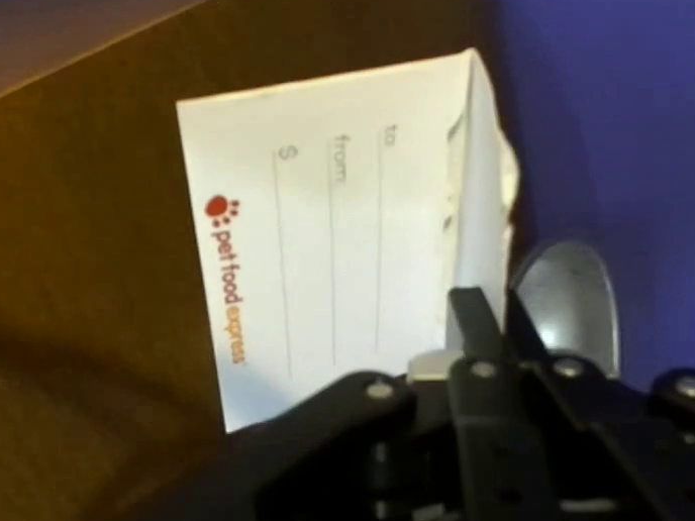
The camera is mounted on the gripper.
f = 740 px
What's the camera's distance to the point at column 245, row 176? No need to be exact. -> 15 cm.
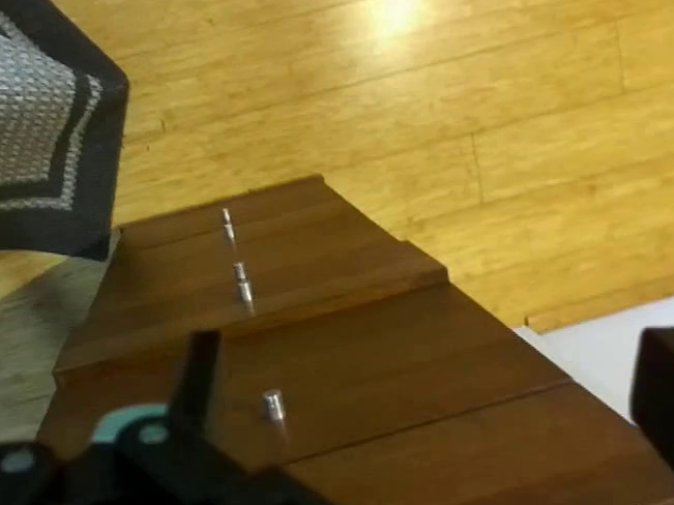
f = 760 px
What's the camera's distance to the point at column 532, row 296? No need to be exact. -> 152 cm.
